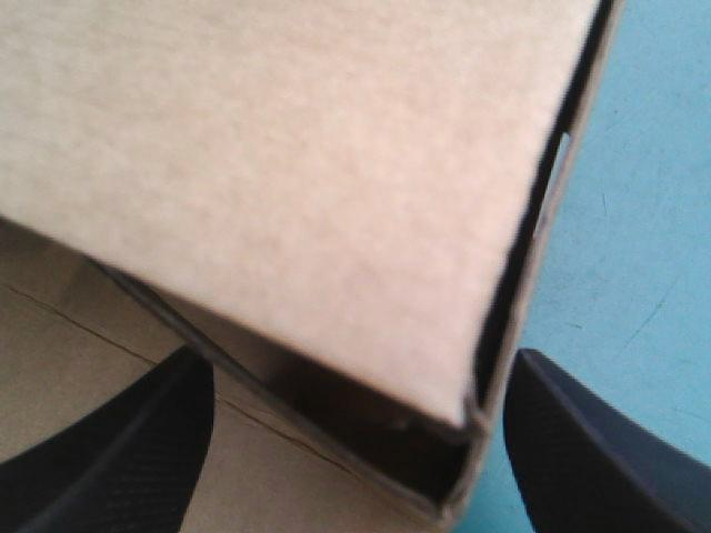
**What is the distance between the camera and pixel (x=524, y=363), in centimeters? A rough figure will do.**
That's 11 centimeters.

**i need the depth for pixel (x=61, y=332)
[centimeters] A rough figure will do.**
Somewhere near 27 centimeters.

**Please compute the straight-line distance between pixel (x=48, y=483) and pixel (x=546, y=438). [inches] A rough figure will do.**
Roughly 3 inches in a straight line.

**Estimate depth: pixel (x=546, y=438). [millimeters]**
Roughly 100 millimeters from the viewpoint.

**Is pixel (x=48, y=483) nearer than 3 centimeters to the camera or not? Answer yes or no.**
no

